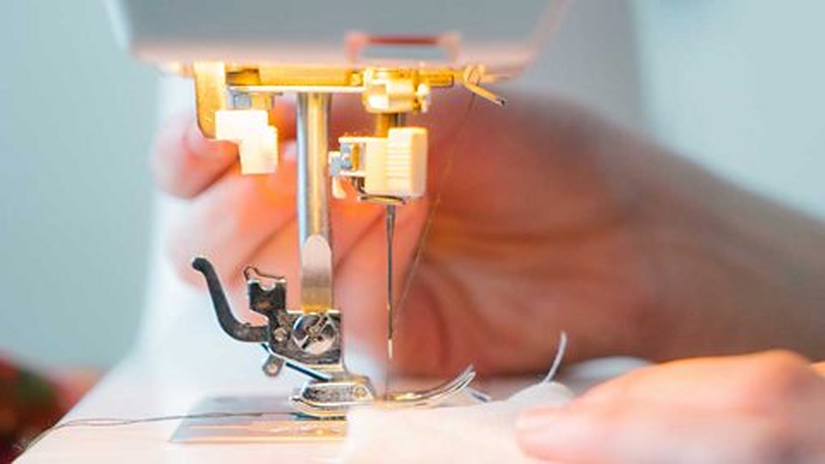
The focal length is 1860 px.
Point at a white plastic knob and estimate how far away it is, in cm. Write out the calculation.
Position in the image: (399, 165)
Edge pixels: (382, 195), (421, 128)
Size in the image = √((421 − 382)² + (195 − 128)²) = 78 px
True size ≈ 1.3 cm
Distance from the camera = focal length × true size / size in the image = 1860 × 1.3 / 78 = 31.0 cm
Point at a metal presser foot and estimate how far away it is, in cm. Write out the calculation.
Position in the image: (310, 351)
Edge pixels: (193, 265), (427, 406)
Size in the image = √((427 − 193)² + (406 − 265)²) = 273 px
True size ≈ 4.8 cm
Distance from the camera = focal length × true size / size in the image = 1860 × 4.8 / 273 = 32.7 cm
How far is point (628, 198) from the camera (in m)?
0.410
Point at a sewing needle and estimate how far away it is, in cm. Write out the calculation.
Position in the image: (389, 275)
Edge pixels: (391, 205), (391, 360)
Size in the image = 360 − 205 = 155 px
True size ≈ 2.8 cm
Distance from the camera = focal length × true size / size in the image = 1860 × 2.8 / 155 = 33.6 cm
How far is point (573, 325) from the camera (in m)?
0.407
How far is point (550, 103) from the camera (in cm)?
40.2
